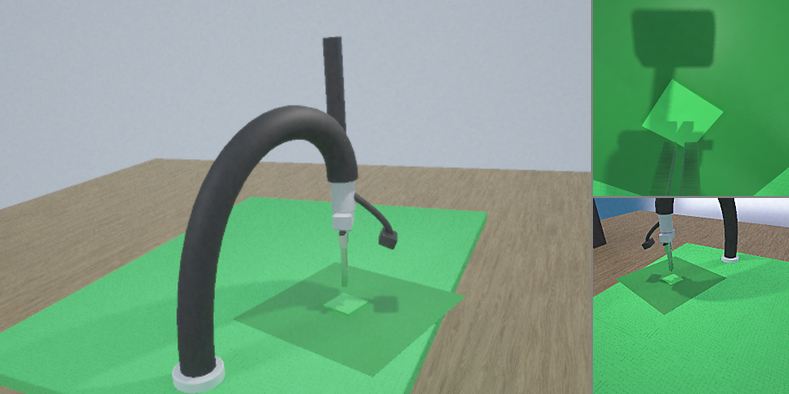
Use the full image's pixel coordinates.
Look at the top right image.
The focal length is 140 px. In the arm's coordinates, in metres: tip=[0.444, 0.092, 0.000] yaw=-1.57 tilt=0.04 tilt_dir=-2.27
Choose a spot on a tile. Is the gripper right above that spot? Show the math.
Tile: at (681, 114)
Spot straight below the gripper: (682, 118)
Offset right in the image ≈ -0.002 m
Offset up in the image ≈ 0.005 m
Image right, in the arm's axes = (cos(yaw), sin(yaw)) = (cos(-1.57), sin(-1.57)) = (0.001, -1.000)
Image up, in the arm's axes = (-sin(yaw), cos(yaw)) = (1.000, 0.001)
Move = offset right × image right + offset up × image up = -0.002 × (0.001, -1.000) + 0.005 × (1.000, 0.001) = (0.005, 0.002) m
New position = tip + move = (0.444, 0.092) + (0.005, 0.002) = (0.449, 0.094) m
Distance to move = √(0.005² + 0.002²) = 0.005 m
Lined up (within 0.02 m)? 0.005 < 0.02, so yes
